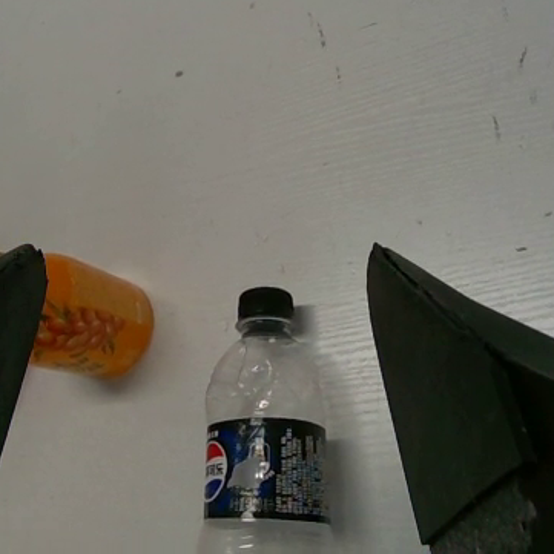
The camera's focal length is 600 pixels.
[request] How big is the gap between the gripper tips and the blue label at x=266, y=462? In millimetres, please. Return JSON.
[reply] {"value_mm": 149}
